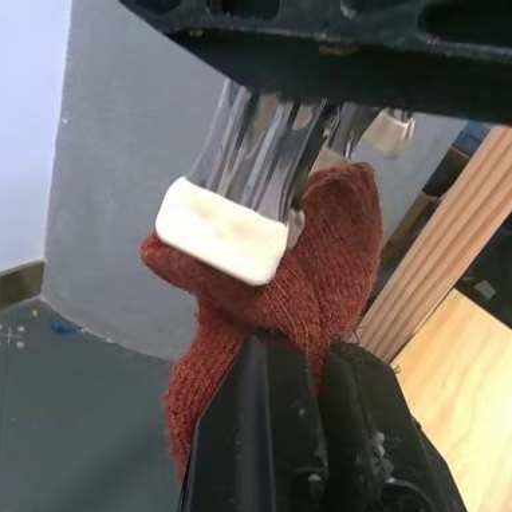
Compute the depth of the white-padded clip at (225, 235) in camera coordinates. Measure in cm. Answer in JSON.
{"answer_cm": 7.9}

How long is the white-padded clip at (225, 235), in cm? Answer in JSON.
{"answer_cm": 2.0}

